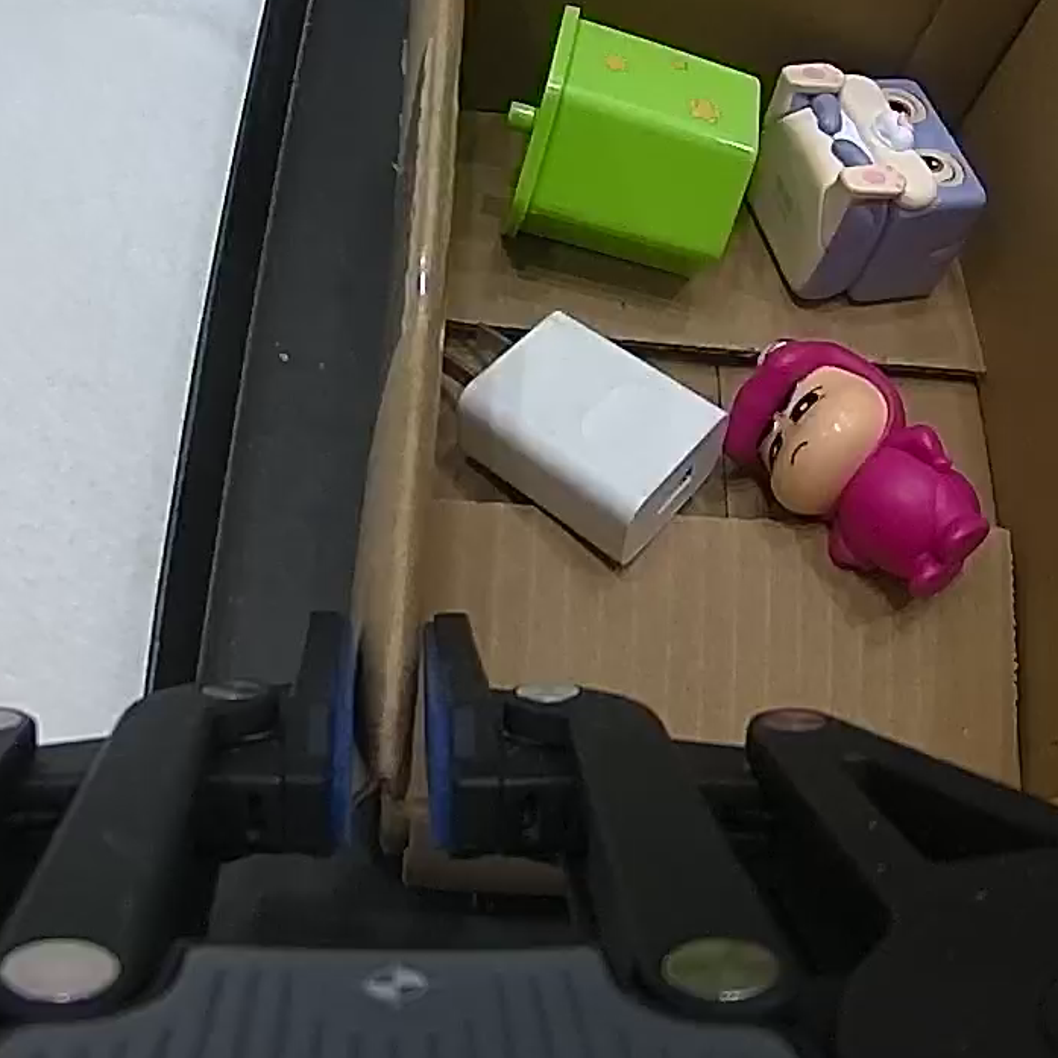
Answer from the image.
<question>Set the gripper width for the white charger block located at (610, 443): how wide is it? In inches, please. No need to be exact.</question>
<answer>about 2 inches</answer>
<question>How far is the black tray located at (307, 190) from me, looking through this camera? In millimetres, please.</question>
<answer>about 280 millimetres</answer>
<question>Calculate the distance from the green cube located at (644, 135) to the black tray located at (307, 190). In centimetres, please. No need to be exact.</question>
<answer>about 9 centimetres</answer>
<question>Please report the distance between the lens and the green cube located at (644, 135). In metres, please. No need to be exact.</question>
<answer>about 0.23 metres</answer>
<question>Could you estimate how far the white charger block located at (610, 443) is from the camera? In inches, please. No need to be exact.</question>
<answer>about 8 inches</answer>
